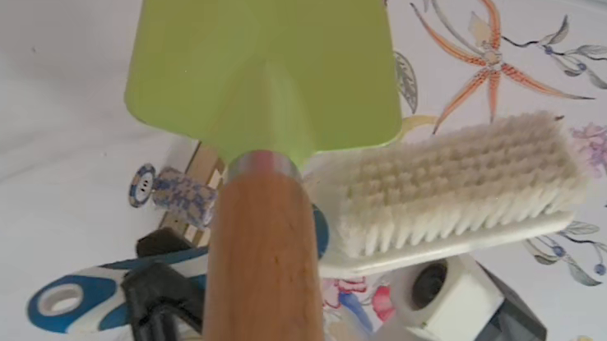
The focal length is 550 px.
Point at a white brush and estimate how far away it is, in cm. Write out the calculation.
Location: (454, 188)
Edges: (438, 137), (460, 254)
Span in the image = √((460 - 438)² + (254 - 137)²) = 119 px
True span ≈ 3.6 cm
Distance from the camera = focal length × true span / span in the image = 550 × 3.6 / 119 = 16.6 cm
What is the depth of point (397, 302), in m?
0.210
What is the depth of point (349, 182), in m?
0.180
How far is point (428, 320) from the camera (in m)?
0.191
